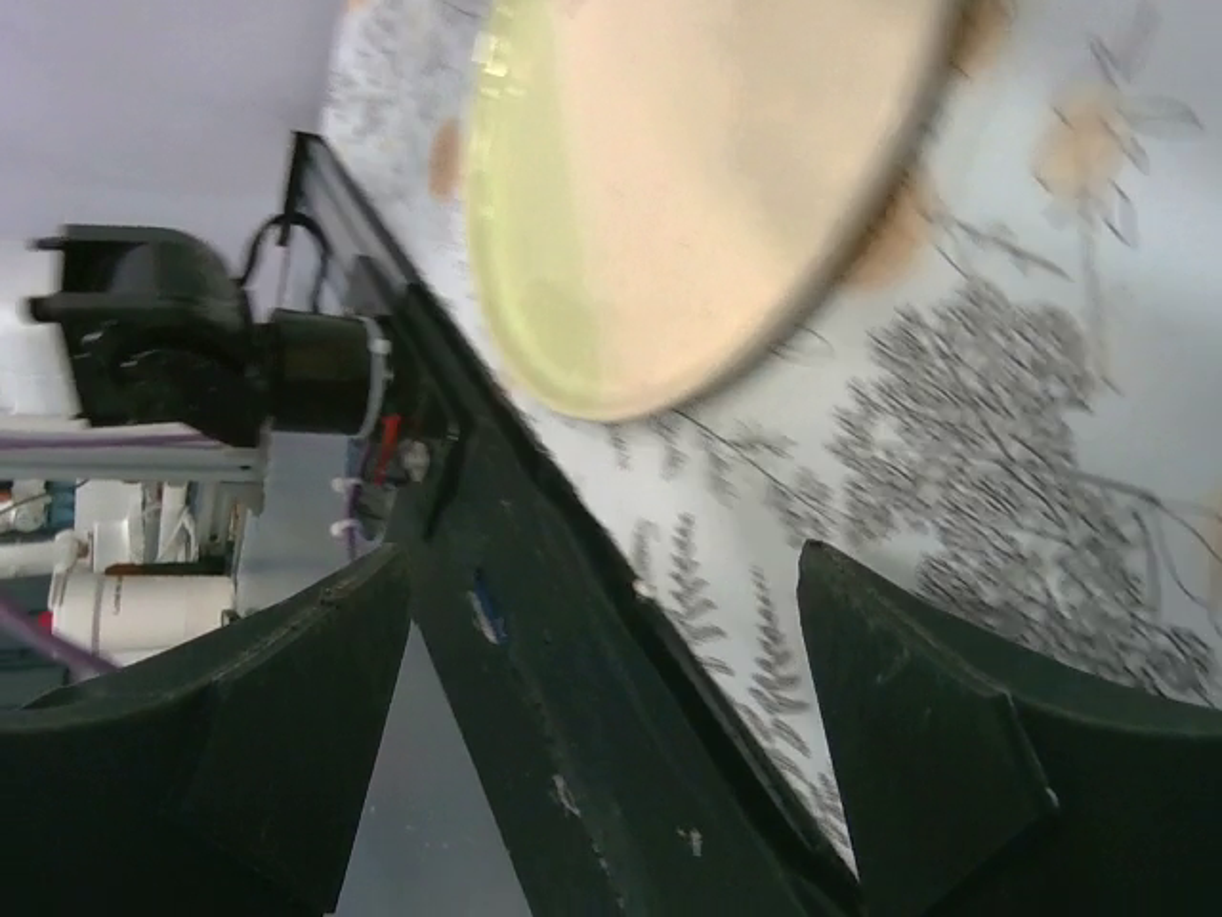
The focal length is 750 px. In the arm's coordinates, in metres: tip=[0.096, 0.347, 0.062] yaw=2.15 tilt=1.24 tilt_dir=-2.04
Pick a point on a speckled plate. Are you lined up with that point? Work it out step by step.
Speckled plate: at (684, 161)
Where the gripper would land if it went straight down: (785, 557)
Offset right in the image ≈ -0.030 m
Offset up in the image ≈ 0.109 m
Image right, in the arm's axes = (cos(yaw), sin(yaw)) = (cos(2.15), sin(2.15)) = (-0.547, 0.837)
Image up, in the arm's axes = (-sin(yaw), cos(yaw)) = (-0.837, -0.547)
Move = offset right × image right + offset up × image up = -0.030 × (-0.547, 0.837) + 0.109 × (-0.837, -0.547) = (-0.075, -0.085) m
Target = tip + move = (0.096, 0.347) + (-0.075, -0.085) = (0.021, 0.262) m
Length of the move = √((-0.075)² + (-0.085)²) = 0.113 m
Lined up (within 0.02 m)? 0.113 ≥ 0.02, so no
